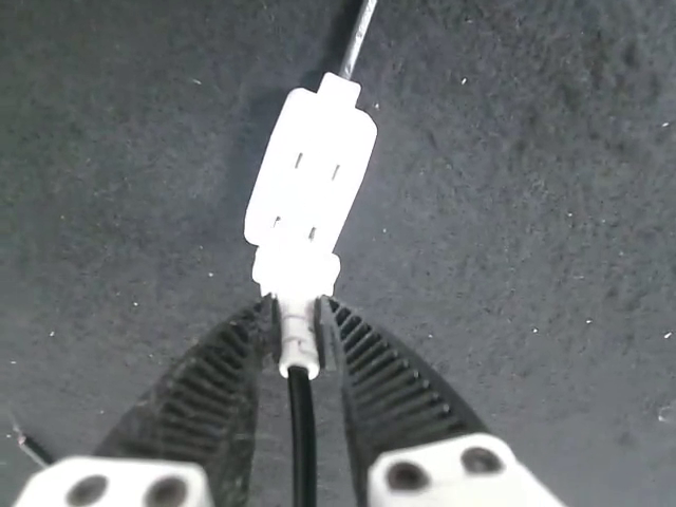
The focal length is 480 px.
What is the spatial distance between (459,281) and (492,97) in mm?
72

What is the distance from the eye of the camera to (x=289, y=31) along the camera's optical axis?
0.142 meters

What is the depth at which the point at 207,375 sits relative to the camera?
0.098 meters

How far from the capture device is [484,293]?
0.649 feet

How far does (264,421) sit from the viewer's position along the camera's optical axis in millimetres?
223

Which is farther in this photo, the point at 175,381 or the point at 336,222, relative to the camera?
the point at 336,222

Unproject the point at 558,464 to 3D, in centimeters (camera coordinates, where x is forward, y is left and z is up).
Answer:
(26.0, -12.2, -11.7)

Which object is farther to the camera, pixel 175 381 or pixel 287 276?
pixel 287 276

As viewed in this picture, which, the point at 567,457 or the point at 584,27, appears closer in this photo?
the point at 584,27

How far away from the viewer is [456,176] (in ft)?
0.560

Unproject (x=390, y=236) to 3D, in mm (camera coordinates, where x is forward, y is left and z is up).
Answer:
(180, -22, 4)

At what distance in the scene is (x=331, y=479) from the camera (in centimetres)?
24.8

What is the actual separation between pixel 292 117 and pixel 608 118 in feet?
0.357

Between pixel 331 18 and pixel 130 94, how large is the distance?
0.065m

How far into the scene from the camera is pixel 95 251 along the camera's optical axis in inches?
6.75

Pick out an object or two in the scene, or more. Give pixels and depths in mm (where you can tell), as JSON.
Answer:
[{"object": "white two-prong plug", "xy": [297, 273]}, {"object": "white outlet socket", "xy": [313, 177], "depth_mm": 147}]

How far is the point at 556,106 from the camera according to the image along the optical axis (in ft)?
0.528

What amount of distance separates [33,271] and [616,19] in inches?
8.37
